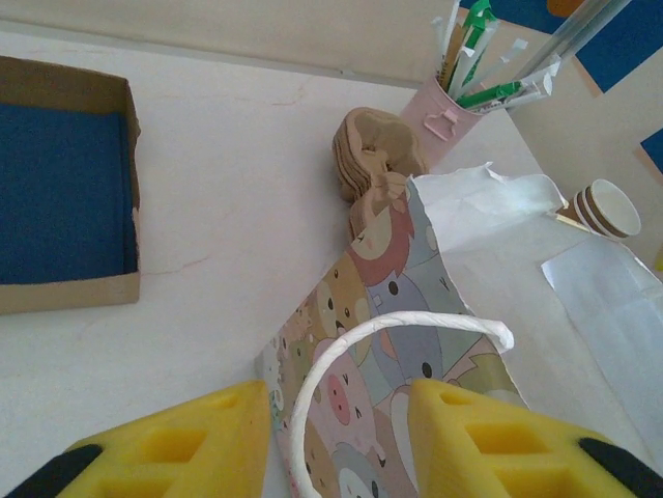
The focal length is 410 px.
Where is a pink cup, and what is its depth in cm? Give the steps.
Pixel: (436, 118)
Edge pixels: (412, 98), (457, 141)
Size in pixels = √((457 - 412)² + (141 - 98)²) = 62 px
Physical size ≈ 8.4 cm
Depth = focal length × physical size / size in pixels = 410 × 8.4 / 62 = 55.5 cm
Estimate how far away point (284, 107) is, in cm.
53.9
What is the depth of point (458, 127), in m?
0.526
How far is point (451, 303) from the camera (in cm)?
14.4
